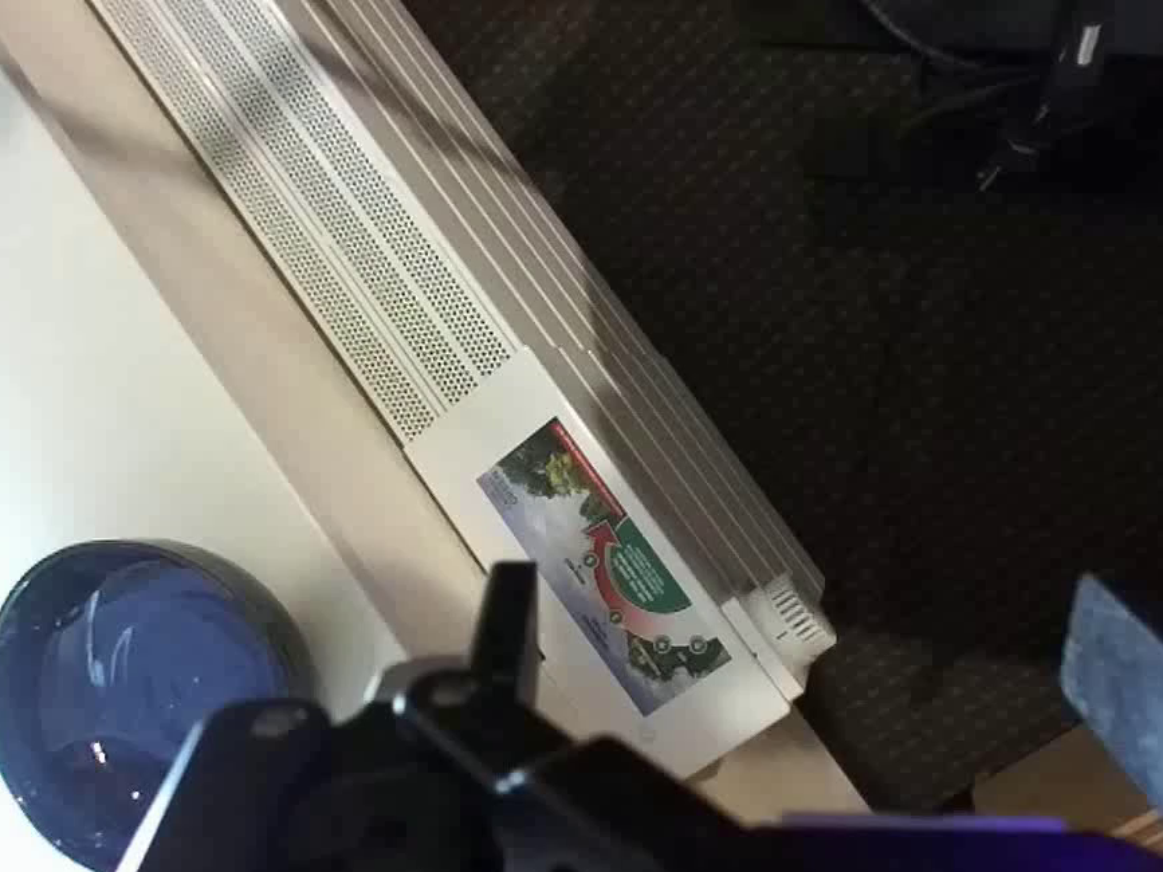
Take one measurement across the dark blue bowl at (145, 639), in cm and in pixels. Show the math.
True size ≈ 16.7 cm
Opposite edges: (6, 780), (239, 568)
Apparent size = sqrt((239 - 6)^2 + (780 - 568)^2) = 315 px
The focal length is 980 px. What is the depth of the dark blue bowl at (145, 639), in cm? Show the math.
Distance from the camera = focal length * true size / apparent size = 980 * 16.7 / 315 = 52.0 cm
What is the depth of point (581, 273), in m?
1.055
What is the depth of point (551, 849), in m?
0.091
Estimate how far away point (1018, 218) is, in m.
1.175
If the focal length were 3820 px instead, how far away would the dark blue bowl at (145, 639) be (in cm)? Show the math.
Distance from the camera = focal length * true size / apparent size = 3820 * 16.7 / 315 = 202.5 cm
